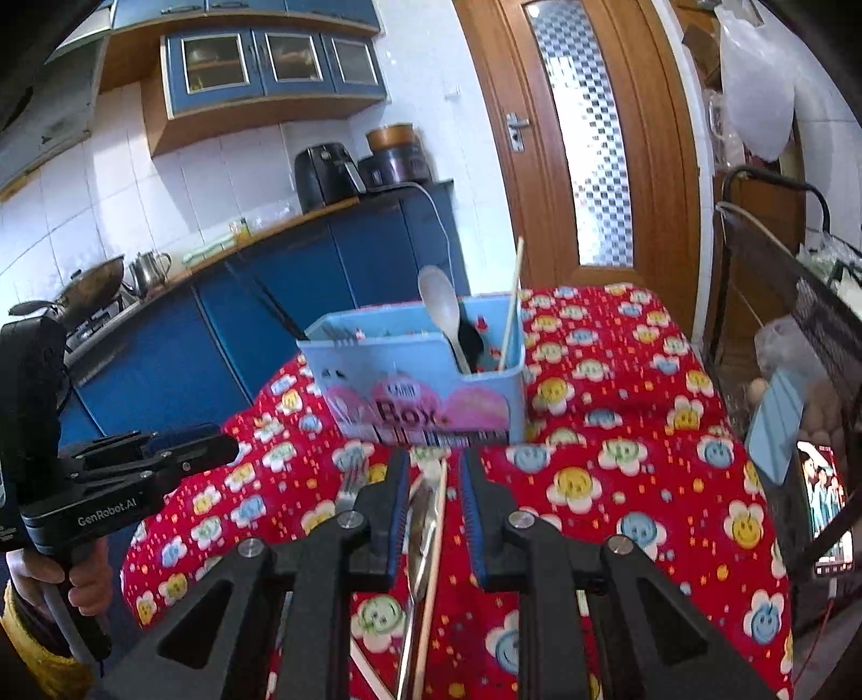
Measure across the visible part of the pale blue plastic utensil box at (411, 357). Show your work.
True size: about 12.5 cm
Opposite edges: (408, 304), (417, 444)
Apparent size = sqrt((417 - 408)^2 + (444 - 304)^2) = 140 px
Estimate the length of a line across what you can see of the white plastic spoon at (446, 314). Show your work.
True size: about 9.1 cm
Opposite edges: (425, 267), (469, 366)
Apparent size = sqrt((469 - 425)^2 + (366 - 267)^2) = 108 px
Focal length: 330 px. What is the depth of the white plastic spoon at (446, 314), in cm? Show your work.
Distance = focal length * true size / apparent size = 330 * 9.1 / 108 = 27.8 cm
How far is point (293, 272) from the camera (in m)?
0.841
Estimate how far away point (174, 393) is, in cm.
59.9
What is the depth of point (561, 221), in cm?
124.7
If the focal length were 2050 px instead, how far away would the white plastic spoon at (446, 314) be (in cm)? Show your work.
Distance = focal length * true size / apparent size = 2050 * 9.1 / 108 = 172.7 cm
